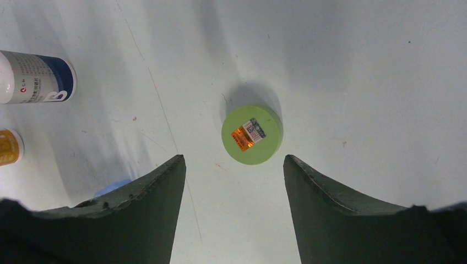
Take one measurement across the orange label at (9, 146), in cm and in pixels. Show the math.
Real size ~ 4.4 cm
Edges: (9, 131), (9, 163)
Apparent size = 163 - 131 = 32 px
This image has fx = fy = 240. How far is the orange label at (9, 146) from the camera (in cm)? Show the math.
Distance = focal length * real size / apparent size = 240 * 4.4 / 32 = 33.0 cm
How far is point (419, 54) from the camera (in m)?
0.158
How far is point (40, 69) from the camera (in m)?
0.236
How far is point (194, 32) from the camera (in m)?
0.212
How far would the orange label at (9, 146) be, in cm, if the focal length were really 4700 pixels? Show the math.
Distance = focal length * real size / apparent size = 4700 * 4.4 / 32 = 646.2 cm
